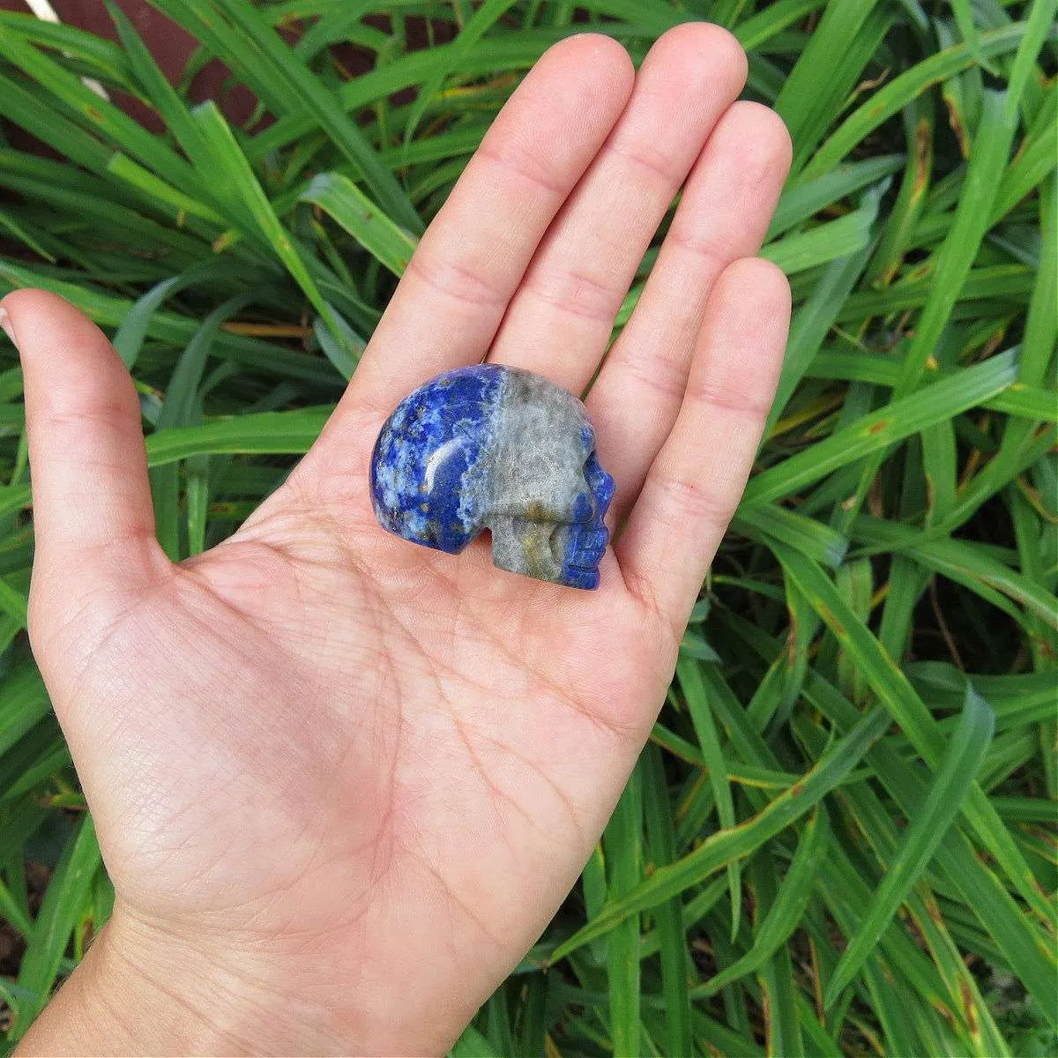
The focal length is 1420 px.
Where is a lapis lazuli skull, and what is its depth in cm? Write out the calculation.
Location: (496, 472)
Opposite edges: (388, 419), (608, 533)
Apparent size = sqrt((608 - 388)^2 + (533 - 419)^2) = 248 px
Physical size: about 3.9 cm
Depth = focal length * physical size / apparent size = 1420 * 3.9 / 248 = 22.3 cm
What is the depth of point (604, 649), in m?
0.226
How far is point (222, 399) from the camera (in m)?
0.284
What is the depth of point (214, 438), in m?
0.234
